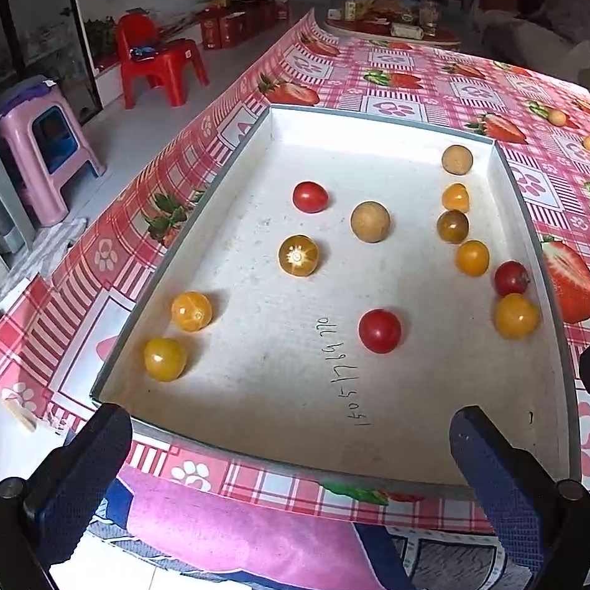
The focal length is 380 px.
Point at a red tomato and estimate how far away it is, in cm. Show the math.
Pixel: (379, 330)
Edge pixels: (379, 309), (379, 353)
Span in the image = 353 - 309 = 44 px
Actual span: about 2.1 cm
Depth = focal length * actual span / span in the image = 380 * 2.1 / 44 = 18.1 cm
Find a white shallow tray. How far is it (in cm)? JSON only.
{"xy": [258, 388], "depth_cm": 17.9}
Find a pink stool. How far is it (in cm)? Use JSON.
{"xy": [44, 139], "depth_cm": 113.8}
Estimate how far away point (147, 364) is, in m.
0.17
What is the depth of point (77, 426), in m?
0.16
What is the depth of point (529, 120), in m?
0.40
